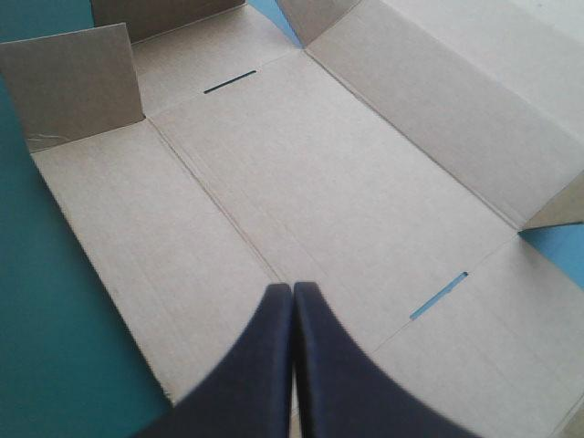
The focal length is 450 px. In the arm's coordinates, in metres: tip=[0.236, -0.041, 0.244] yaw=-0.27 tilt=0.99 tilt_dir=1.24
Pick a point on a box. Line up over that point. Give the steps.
Box: at (347, 182)
Going straight down, the gripper lands at: (266, 429)
Offset right in the picture ≈ 0.065 m
Offset up in the picture ≈ 0.184 m
Picture right, in the arm's axes = (cos(yaw), sin(yaw)) = (cos(-0.27), sin(-0.27)) = (0.964, -0.267)
Picture up, in the arm's axes = (-sin(yaw), cos(yaw)) = (0.267, 0.964)
Move = offset right * picture right + offset up * picture up = 0.065 * (0.964, -0.267) + 0.184 * (0.267, 0.964) = (0.112, 0.160) m
Target = tip + move = (0.236, -0.041) + (0.112, 0.160) = (0.348, 0.119) m
Length of the move = sqrt(0.112^2 + 0.160^2) = 0.195 m
Lined up before moving (within 0.02 m)? 0.195 >= 0.02, so no
